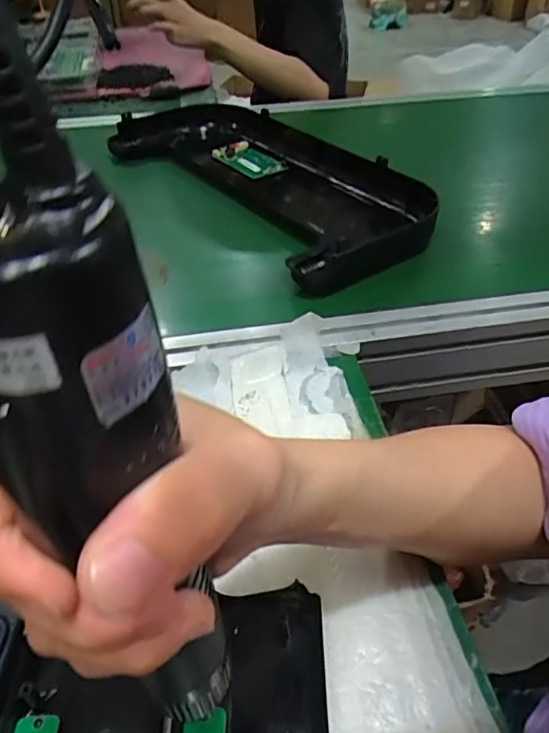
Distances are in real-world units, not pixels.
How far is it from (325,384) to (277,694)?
223 millimetres

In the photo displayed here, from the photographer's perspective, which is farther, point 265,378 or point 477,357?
point 477,357

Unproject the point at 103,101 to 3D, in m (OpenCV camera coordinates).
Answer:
(-0.304, -0.470, 0.972)

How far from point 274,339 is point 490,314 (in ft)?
0.649

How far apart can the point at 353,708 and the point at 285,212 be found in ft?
1.696

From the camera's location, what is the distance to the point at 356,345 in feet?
1.525

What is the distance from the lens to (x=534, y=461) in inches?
11.93

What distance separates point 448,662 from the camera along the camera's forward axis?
27.5cm

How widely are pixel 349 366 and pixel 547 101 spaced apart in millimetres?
801

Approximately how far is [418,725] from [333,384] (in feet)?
0.765

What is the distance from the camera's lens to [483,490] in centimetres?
27.9

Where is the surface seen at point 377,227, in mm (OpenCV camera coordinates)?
(114, -155, 611)

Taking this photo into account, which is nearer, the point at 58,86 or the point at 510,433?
the point at 510,433

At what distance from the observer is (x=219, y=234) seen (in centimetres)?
64.6

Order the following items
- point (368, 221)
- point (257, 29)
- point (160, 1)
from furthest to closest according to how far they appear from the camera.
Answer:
point (257, 29)
point (160, 1)
point (368, 221)

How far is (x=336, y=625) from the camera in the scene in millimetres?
287

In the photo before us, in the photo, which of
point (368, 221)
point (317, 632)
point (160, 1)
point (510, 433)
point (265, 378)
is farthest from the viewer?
point (160, 1)

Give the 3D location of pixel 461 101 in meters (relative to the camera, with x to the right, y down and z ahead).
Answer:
(0.307, -0.435, 0.899)

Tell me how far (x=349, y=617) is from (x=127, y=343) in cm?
24.3

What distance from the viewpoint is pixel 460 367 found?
51.2 cm

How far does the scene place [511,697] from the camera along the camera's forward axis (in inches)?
16.51

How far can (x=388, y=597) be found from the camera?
0.982ft

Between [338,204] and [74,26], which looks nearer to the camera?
[338,204]
